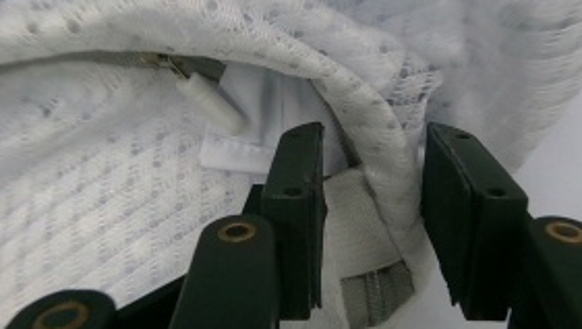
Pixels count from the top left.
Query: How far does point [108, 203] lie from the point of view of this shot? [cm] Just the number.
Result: 11.7
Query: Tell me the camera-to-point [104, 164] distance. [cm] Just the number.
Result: 11.8
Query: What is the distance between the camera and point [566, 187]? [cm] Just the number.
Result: 15.0
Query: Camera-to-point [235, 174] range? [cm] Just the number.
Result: 12.1
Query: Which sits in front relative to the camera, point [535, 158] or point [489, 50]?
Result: point [489, 50]
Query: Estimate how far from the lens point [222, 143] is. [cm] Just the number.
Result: 11.7
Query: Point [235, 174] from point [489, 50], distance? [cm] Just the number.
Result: 7.2
